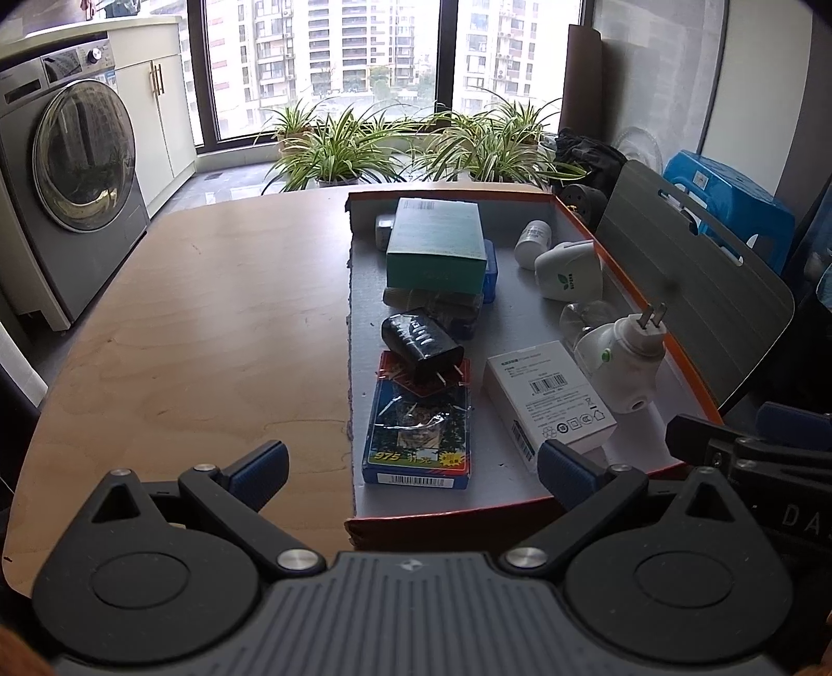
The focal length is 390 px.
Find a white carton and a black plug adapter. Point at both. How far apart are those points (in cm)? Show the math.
White carton: pixel (551, 401), depth ≈ 21.3 cm
Black plug adapter: pixel (421, 343), depth ≈ 22.3 cm
Difference across the image ≈ 8.2 cm
Depth difference = 22.3 - 21.3 = 1.0 cm
Total distance = √(difference across the image² + depth difference²) = √(8.2² + 1.0²) = 8.3 cm
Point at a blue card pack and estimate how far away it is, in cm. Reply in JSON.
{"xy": [419, 432], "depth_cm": 20.7}
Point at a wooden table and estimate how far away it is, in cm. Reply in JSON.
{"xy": [208, 323], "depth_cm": 29.4}
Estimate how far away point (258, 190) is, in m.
1.388
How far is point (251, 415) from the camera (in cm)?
23.3
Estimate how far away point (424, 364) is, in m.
0.217
